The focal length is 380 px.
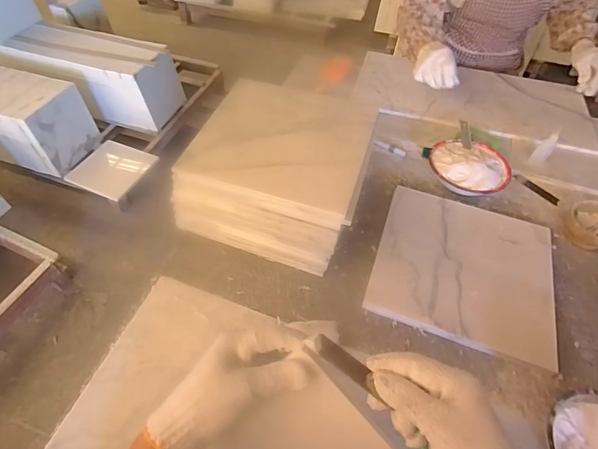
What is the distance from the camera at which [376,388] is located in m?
0.337

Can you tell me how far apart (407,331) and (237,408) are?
1.332 ft

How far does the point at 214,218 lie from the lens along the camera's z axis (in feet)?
2.193

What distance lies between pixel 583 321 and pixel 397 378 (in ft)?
1.756

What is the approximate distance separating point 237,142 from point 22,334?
3.939 feet

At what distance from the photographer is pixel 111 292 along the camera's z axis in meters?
1.507

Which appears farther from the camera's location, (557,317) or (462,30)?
(462,30)

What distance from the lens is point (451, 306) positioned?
26.14 inches

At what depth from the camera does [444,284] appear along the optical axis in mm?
688

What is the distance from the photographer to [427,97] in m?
1.067

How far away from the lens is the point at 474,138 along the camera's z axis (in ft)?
2.977

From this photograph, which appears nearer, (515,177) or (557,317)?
(557,317)

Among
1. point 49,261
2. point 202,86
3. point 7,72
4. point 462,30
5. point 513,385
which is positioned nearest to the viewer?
point 513,385

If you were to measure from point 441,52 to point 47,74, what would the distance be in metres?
1.688

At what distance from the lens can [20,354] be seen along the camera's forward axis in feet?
4.214

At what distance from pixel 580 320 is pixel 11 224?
6.207ft

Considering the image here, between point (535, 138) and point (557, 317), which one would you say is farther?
point (535, 138)

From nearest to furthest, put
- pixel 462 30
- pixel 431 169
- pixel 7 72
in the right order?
pixel 431 169, pixel 462 30, pixel 7 72

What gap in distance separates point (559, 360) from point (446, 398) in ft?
1.423

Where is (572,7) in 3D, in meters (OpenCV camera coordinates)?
(0.771, -0.616, 1.141)

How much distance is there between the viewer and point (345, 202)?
618mm

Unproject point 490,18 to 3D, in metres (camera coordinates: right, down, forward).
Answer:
(0.531, -0.573, 1.105)

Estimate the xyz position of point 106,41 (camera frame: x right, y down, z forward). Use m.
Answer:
(-0.963, -0.908, 1.837)
